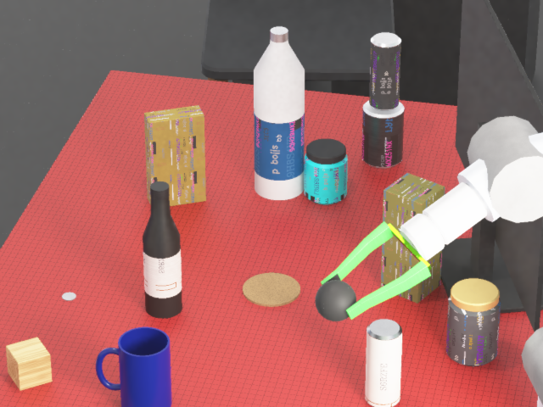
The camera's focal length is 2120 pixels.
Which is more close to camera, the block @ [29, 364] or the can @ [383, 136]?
the block
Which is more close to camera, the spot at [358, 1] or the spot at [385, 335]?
the spot at [385, 335]
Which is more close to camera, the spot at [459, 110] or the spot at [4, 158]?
the spot at [459, 110]
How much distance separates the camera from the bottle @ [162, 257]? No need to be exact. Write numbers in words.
three hundred thirty-five centimetres
